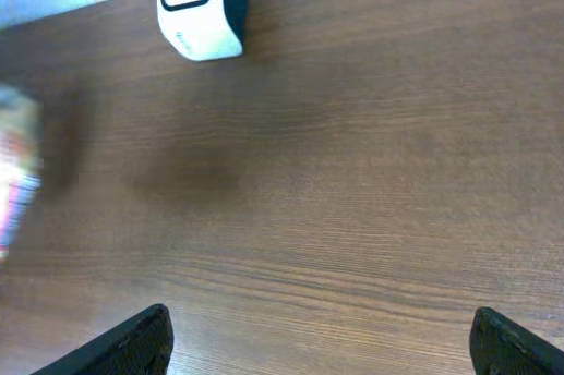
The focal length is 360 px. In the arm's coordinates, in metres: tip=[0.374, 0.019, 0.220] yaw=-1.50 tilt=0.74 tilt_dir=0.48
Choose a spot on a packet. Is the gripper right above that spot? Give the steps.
Packet: pixel (1, 176)
Going straight down, the gripper lands at: (411, 295)
Offset right in the image ≈ -0.333 m
Offset up in the image ≈ 0.099 m
Image right, in the arm's axes = (cos(yaw), sin(yaw)) = (cos(-1.50), sin(-1.50)) = (0.071, -0.997)
Image up, in the arm's axes = (-sin(yaw), cos(yaw)) = (0.997, 0.071)
Move = offset right * image right + offset up * image up = -0.333 * (0.071, -0.997) + 0.099 * (0.997, 0.071) = (0.075, 0.339) m
New position = tip + move = (0.374, 0.019) + (0.075, 0.339) = (0.449, 0.358) m
Length of the move = sqrt(0.075^2 + 0.339^2) = 0.347 m
Lined up (within 0.02 m)? 0.347 >= 0.02, so no
